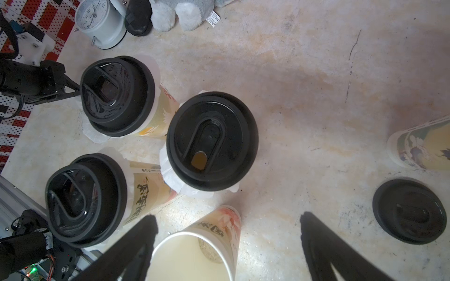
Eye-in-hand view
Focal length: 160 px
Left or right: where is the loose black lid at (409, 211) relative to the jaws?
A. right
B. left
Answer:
A. right
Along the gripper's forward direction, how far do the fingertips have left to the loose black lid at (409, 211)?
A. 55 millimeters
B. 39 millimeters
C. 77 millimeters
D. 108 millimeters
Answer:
D. 108 millimeters
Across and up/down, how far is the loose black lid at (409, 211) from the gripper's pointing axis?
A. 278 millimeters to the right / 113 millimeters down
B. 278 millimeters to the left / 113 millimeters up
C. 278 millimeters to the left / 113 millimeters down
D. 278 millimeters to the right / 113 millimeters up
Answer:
A. 278 millimeters to the right / 113 millimeters down
